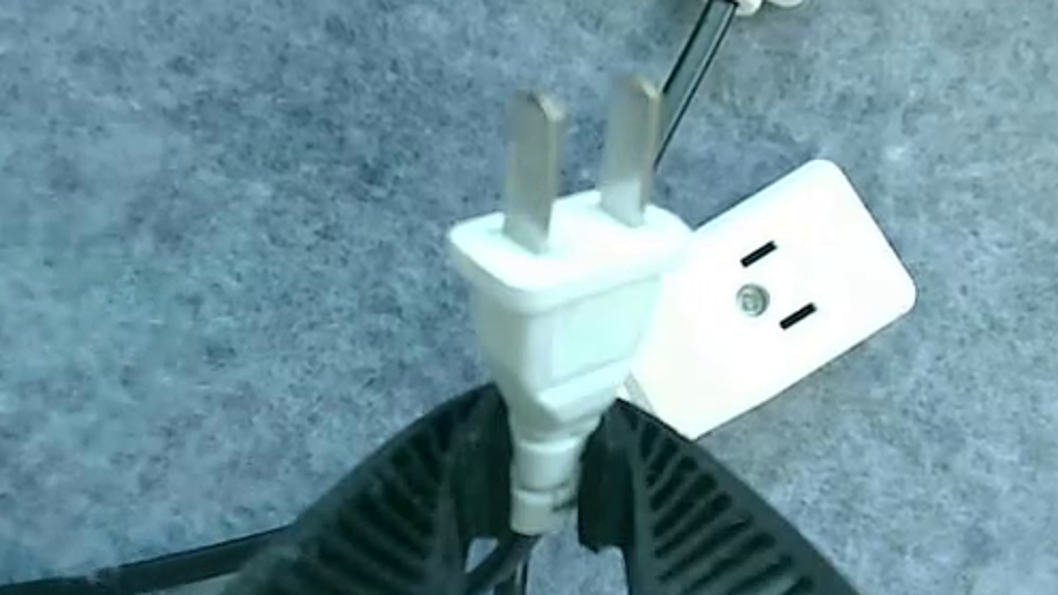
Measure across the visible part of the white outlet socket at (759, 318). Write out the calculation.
Actual span ~ 2.9 cm
Edges: (703, 226), (797, 380)
Apparent span = sqrt((797 - 703)**2 + (380 - 226)**2) = 180 px
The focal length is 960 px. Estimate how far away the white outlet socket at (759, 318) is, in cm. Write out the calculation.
Depth = focal length * actual span / apparent span = 960 * 2.9 / 180 = 15.5 cm
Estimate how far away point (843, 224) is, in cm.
15.5
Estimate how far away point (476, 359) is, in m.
0.17
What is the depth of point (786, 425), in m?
0.17
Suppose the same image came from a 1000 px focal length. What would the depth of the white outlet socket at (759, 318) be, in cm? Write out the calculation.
Depth = focal length * actual span / apparent span = 1000 * 2.9 / 180 = 16.1 cm
